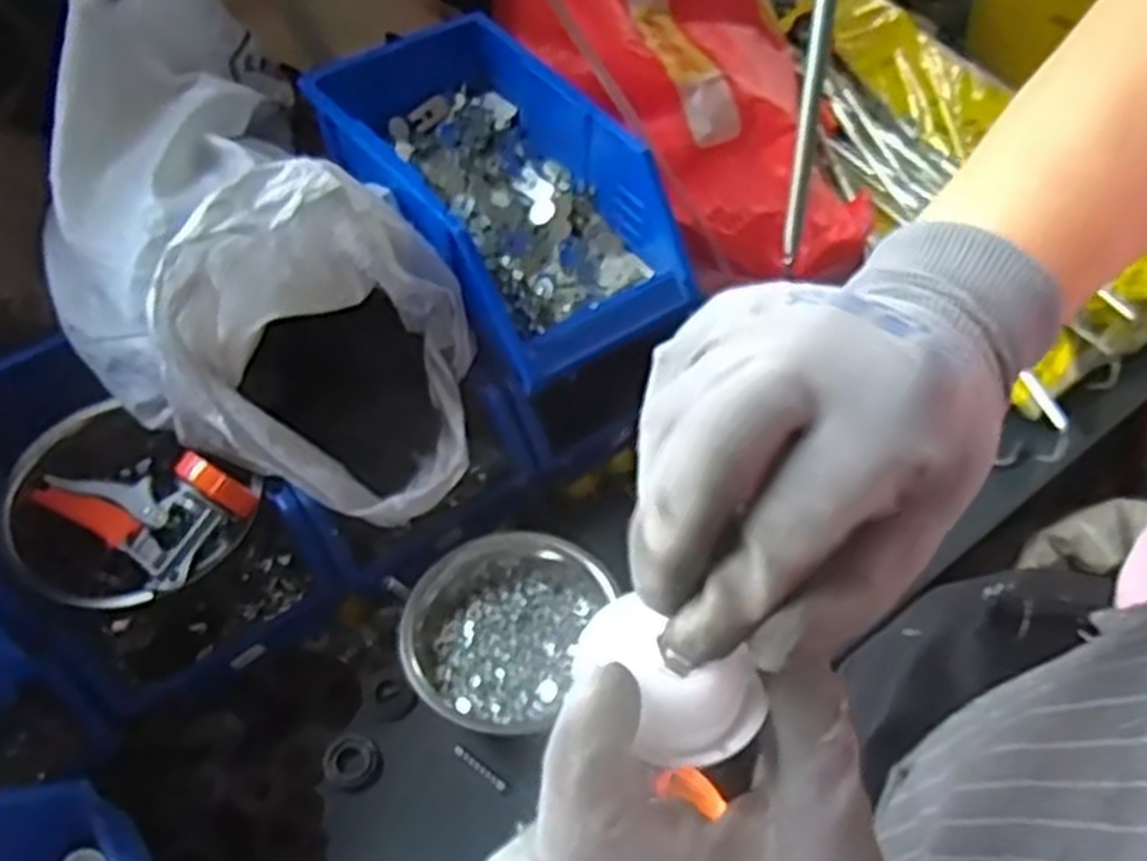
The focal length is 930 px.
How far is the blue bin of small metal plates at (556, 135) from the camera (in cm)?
85.8
